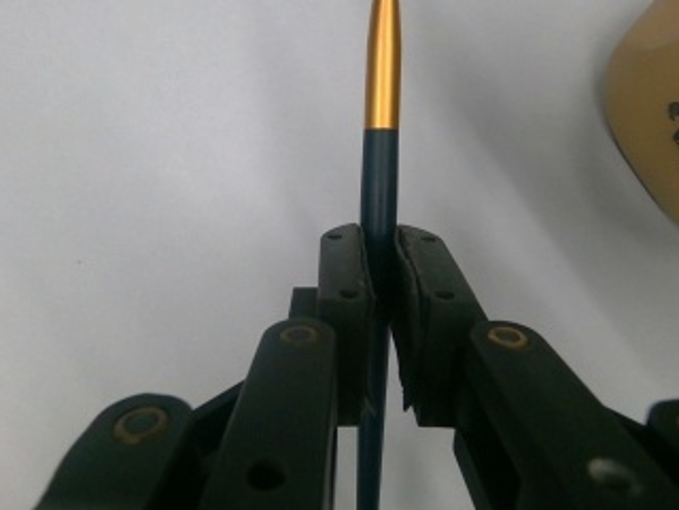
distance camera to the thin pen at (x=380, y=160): 83 mm
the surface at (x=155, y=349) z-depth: 152 mm
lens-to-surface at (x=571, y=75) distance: 141 mm
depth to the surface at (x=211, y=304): 151 mm
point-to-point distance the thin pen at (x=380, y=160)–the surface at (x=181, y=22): 107 mm
